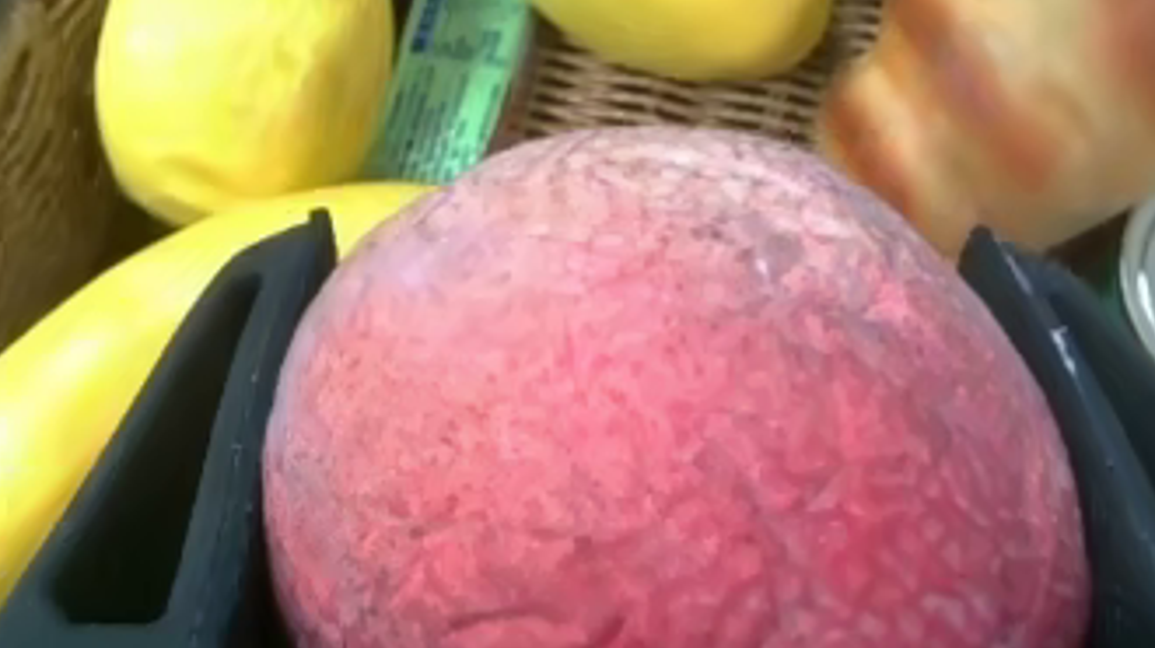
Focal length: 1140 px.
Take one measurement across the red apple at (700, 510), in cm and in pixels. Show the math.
True span ≈ 6.4 cm
Endpoints: (291, 642), (1044, 400)
Apparent span = √((1044 − 291)² + (642 − 400)²) = 791 px
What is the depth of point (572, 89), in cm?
28.1
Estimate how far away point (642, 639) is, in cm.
7.6
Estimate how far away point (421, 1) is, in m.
0.27
